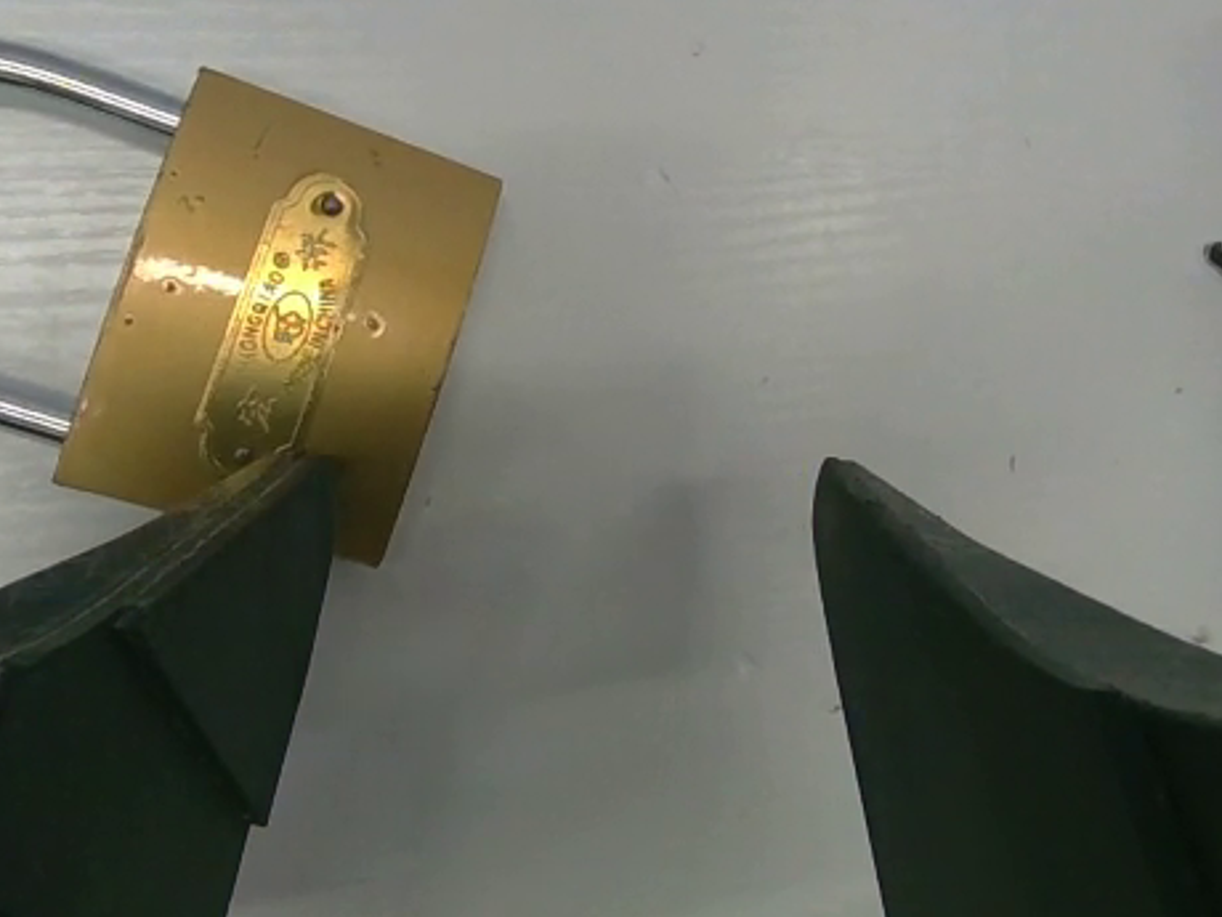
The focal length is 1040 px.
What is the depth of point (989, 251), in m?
0.22
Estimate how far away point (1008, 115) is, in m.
0.22
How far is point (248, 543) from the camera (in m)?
0.12
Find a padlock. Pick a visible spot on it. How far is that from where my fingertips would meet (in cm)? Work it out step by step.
Where the fingertips would meet: at (569, 471), depth ~ 15.0 cm
Padlock: at (298, 280), depth ~ 16.0 cm
Ahead = object depth - fingertip depth = 16.0 - 15.0 = 1.0 cm
Right of the fingertips ~ -4.2 cm
Down from the fingertips ~ -2.8 cm
Total distance = sqrt(ahead**2 + right**2 + down**2) = sqrt(1.0**2 + (-4.2)**2 + (-2.8)**2) = 5.1 cm
